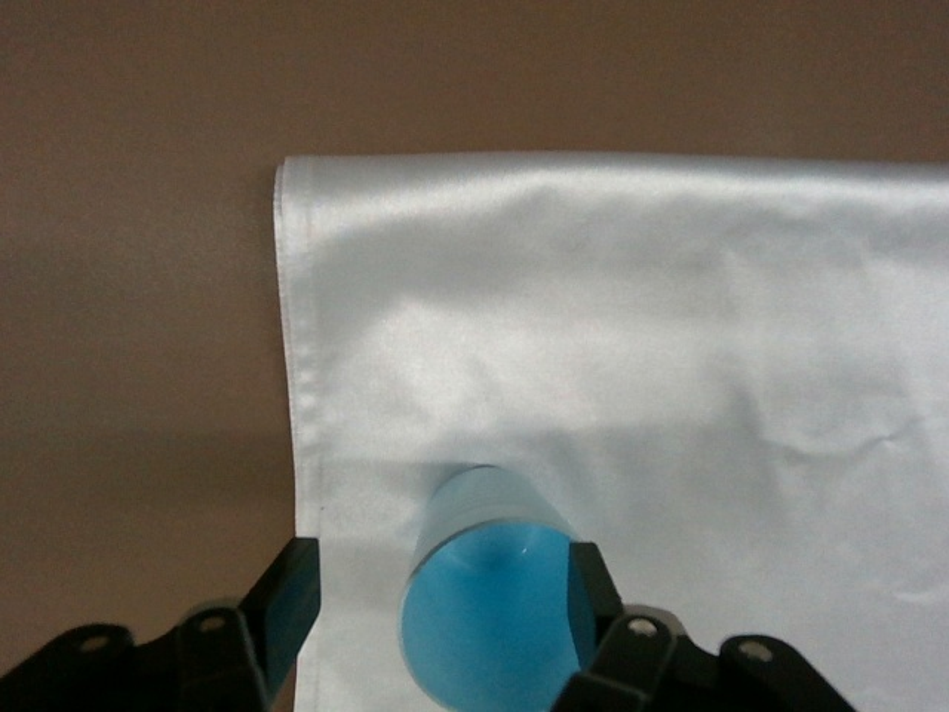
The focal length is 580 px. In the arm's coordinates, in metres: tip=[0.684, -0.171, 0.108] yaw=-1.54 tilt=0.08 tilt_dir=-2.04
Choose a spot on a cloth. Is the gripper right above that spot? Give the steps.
Cloth: at (697, 344)
Going straight down, the gripper lands at: (442, 530)
Offset right in the picture ≈ 0.121 m
Offset up in the picture ≈ 0.054 m
Picture right, in the arm's axes = (cos(yaw), sin(yaw)) = (cos(-1.54), sin(-1.54)) = (0.031, -1.000)
Picture up, in the arm's axes = (-sin(yaw), cos(yaw)) = (1.000, 0.031)
Move = offset right · picture right + offset up · picture up = 0.121 · (0.031, -1.000) + 0.054 · (1.000, 0.031) = (0.058, -0.119) m
Target = tip + move = (0.684, -0.171) + (0.058, -0.119) = (0.742, -0.290) m
Distance to move = √(0.058² + (-0.119)²) = 0.132 m
Lined up (within 0.02 m)? 0.132 ≥ 0.02, so no
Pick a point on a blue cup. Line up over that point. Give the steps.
Blue cup: at (485, 626)
Going straight down, the gripper lands at: (442, 530)
Offset right in the picture ≈ 0.017 m
Offset up in the picture ≈ -0.060 m
Picture right, in the arm's axes = (cos(yaw), sin(yaw)) = (cos(-1.54), sin(-1.54)) = (0.031, -1.000)
Picture up, in the arm's axes = (-sin(yaw), cos(yaw)) = (1.000, 0.031)
Move = offset right · picture right + offset up · picture up = 0.017 · (0.031, -1.000) + (-0.060) · (1.000, 0.031) = (-0.059, -0.019) m
Target = tip + move = (0.684, -0.171) + (-0.059, -0.019) = (0.625, -0.190) m
Distance to move = √((-0.059)² + (-0.019)²) = 0.062 m
Lined up before moving (within 0.02 m)? 0.062 ≥ 0.02, so no
